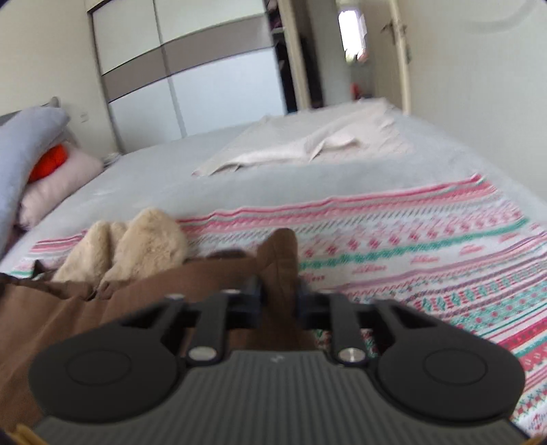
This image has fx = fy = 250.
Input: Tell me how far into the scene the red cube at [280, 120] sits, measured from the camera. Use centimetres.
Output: No red cube in view.
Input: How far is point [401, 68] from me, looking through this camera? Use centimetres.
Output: 134.2
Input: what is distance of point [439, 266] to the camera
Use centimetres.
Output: 23.7
